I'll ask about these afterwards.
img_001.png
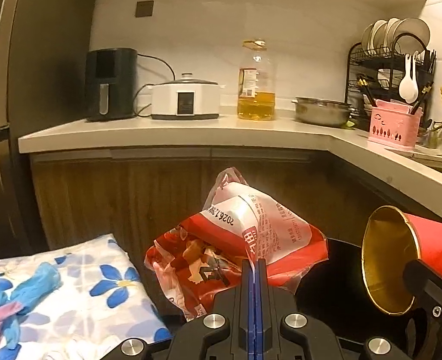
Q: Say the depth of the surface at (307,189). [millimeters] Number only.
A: 797
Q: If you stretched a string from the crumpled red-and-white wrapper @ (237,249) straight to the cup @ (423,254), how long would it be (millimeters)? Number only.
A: 104
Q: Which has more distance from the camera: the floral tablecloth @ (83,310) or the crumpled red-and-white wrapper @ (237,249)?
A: floral tablecloth
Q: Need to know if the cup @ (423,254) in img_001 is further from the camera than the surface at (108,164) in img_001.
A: no
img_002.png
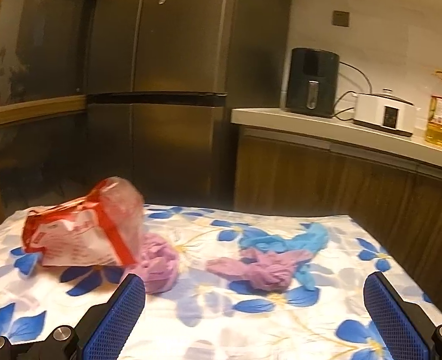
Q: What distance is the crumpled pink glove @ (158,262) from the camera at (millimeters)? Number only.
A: 271
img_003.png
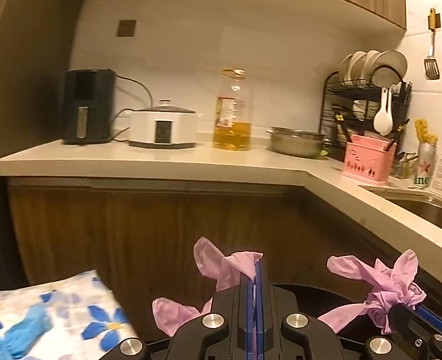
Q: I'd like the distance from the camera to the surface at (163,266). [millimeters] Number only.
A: 802
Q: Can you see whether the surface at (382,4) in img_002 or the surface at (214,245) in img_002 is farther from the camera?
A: surface at (382,4) in img_002
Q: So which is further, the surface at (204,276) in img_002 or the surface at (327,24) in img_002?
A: surface at (327,24) in img_002
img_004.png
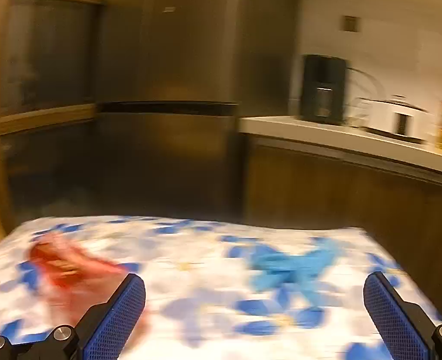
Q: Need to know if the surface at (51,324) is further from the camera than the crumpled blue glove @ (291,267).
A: no
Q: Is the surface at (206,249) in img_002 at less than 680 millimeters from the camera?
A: yes
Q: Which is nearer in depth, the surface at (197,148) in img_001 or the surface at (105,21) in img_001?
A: surface at (197,148) in img_001
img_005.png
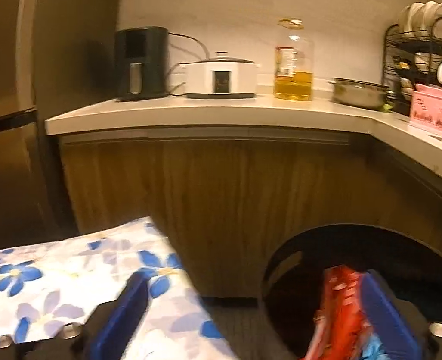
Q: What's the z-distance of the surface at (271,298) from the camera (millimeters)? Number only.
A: 262
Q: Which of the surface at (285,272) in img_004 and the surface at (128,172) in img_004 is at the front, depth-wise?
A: surface at (285,272) in img_004
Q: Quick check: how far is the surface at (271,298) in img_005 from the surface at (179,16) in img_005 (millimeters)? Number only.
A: 1244
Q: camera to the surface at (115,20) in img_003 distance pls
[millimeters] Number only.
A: 1076
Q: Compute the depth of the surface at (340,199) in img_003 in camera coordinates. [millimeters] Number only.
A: 570
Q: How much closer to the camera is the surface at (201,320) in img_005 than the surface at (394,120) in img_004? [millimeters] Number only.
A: 557
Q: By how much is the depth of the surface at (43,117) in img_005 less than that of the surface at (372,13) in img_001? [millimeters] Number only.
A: 407
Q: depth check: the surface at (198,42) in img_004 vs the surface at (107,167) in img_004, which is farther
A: surface at (107,167) in img_004
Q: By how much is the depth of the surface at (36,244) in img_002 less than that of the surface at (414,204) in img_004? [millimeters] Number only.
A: 419
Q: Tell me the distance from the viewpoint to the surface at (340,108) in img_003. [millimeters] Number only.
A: 1204
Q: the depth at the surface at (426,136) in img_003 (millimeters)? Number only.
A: 782
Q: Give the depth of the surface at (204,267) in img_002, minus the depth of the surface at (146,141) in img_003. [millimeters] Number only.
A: -616
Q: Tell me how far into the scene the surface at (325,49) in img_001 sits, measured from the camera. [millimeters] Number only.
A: 1179
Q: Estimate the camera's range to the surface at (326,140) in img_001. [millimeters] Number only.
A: 726
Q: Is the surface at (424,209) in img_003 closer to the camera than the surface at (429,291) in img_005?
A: no
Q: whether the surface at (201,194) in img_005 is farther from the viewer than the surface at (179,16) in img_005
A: no
